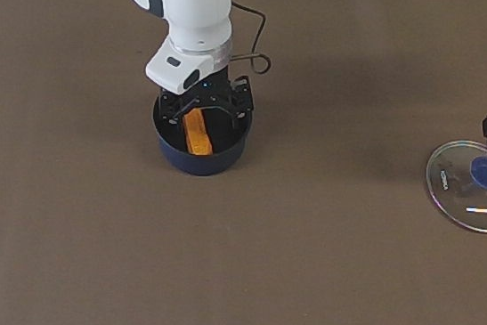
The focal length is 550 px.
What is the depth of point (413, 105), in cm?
105.2
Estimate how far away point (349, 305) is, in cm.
83.7
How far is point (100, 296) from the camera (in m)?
0.84
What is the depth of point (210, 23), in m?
0.70
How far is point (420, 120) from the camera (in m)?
1.03
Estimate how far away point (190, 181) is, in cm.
95.7
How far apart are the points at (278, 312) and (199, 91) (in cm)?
35.8
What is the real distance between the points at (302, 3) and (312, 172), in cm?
42.3
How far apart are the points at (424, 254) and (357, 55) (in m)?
0.42
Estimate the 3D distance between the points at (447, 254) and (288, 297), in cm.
27.3
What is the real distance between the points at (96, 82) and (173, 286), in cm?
42.4
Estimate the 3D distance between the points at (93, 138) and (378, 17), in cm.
65.9
